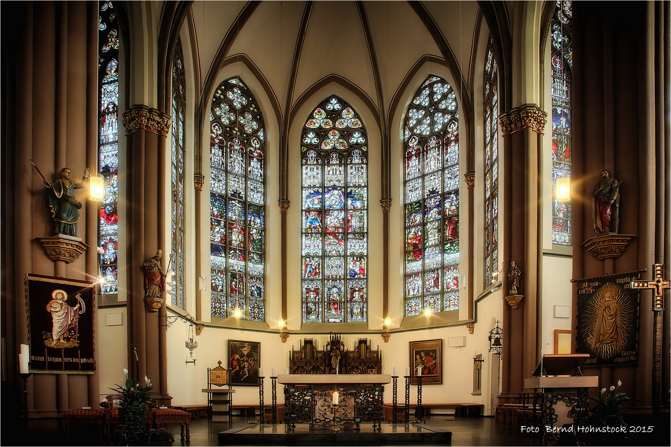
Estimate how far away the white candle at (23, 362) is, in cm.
914.8
